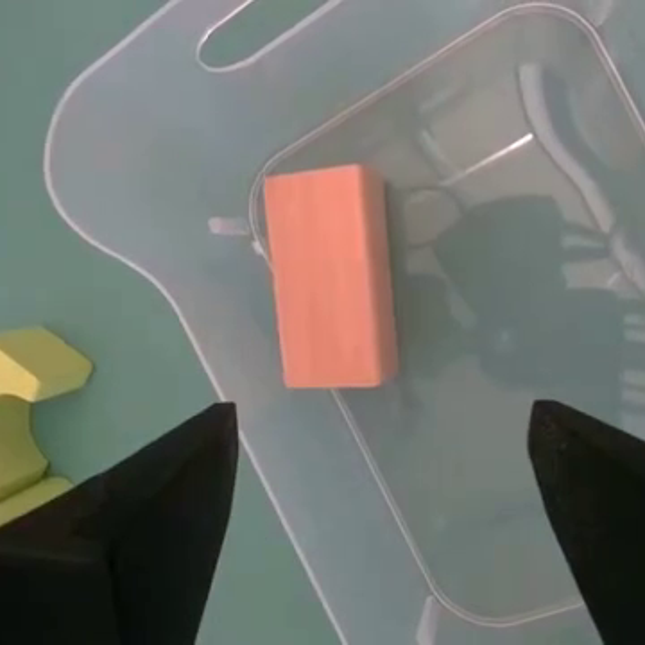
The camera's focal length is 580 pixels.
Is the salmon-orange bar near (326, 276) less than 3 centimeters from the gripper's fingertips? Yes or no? No
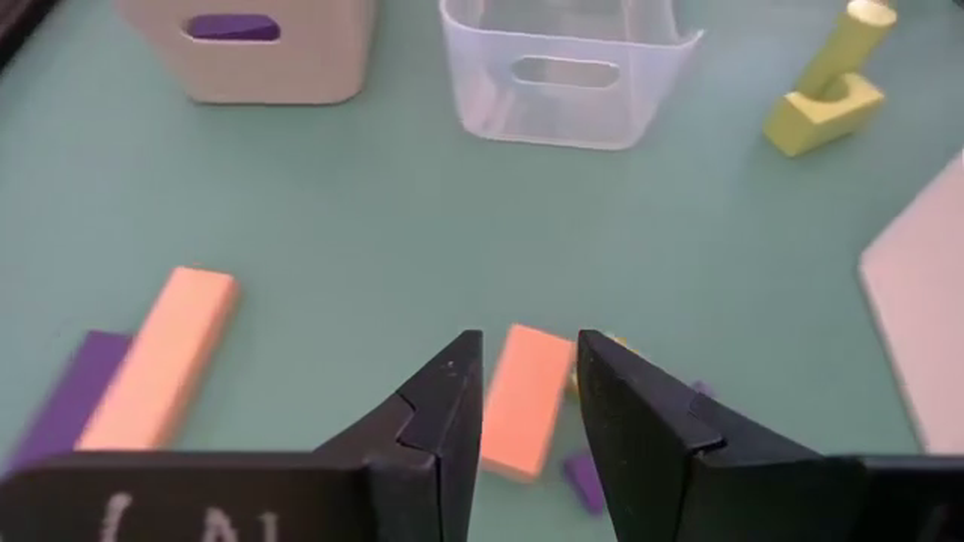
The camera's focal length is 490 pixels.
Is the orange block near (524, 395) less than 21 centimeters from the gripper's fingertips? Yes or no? Yes
